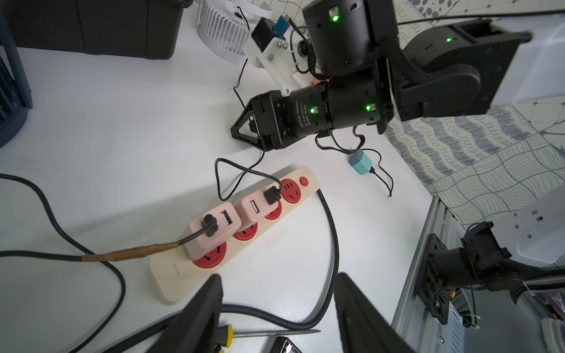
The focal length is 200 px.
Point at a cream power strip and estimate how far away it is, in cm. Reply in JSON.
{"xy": [177, 274], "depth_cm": 17.1}
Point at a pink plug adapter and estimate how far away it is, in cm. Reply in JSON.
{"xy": [254, 207], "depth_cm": 18.6}
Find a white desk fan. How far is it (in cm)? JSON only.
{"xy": [224, 33], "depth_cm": 37.9}
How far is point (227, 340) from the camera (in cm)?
17.8
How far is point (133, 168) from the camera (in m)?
0.217
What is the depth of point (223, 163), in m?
0.279
